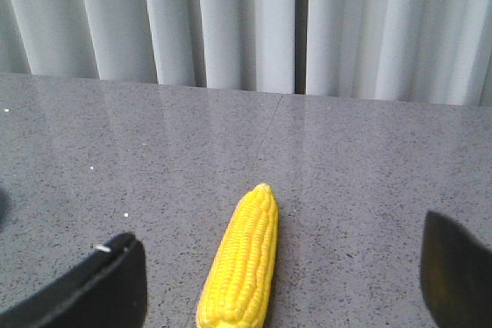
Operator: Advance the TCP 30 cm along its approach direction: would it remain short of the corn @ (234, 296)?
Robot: nope
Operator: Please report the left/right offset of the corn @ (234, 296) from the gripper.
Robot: Roughly 1.4 in to the left.
